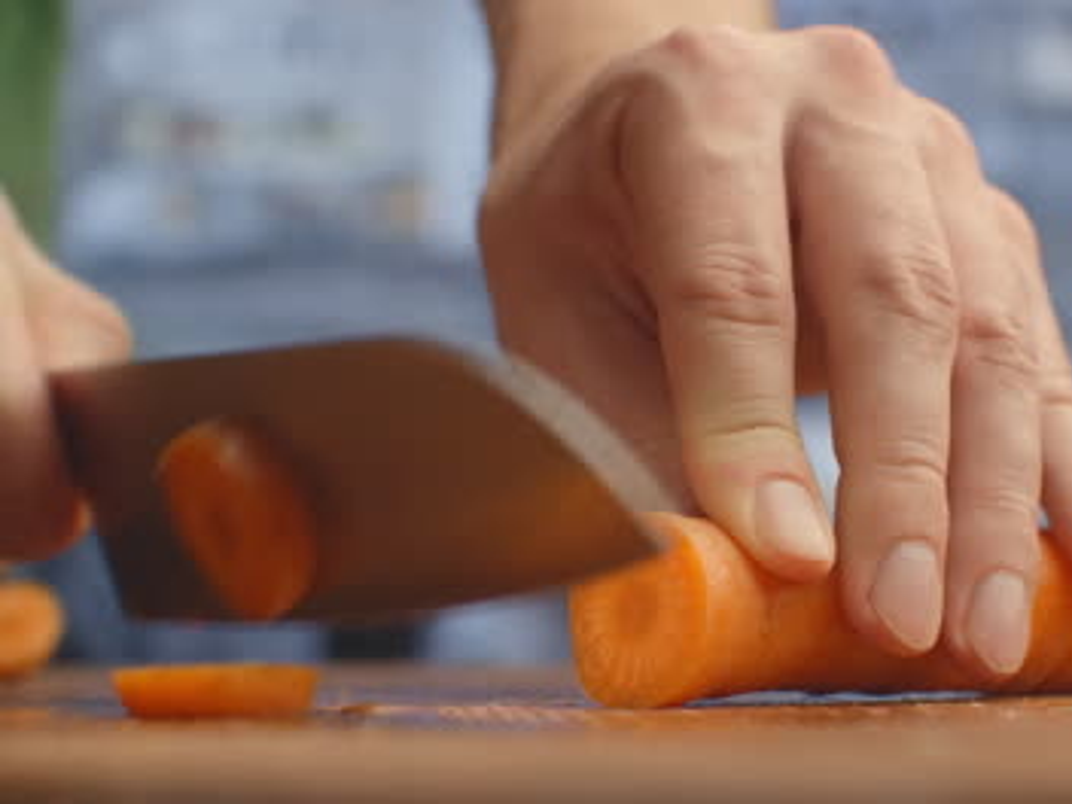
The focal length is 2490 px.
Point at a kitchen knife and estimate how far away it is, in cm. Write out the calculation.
Pixel: (370, 467)
Edges: (65, 443), (668, 497)
Size in the image = √((668 − 65)² + (497 − 443)²) = 605 px
Actual size ≈ 8.7 cm
Depth = focal length × actual size / size in the image = 2490 × 8.7 / 605 = 35.8 cm
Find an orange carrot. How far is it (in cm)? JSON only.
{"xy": [1070, 650], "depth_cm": 41.4}
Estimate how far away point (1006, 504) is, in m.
0.392
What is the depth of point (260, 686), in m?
0.340
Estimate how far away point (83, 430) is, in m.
0.404
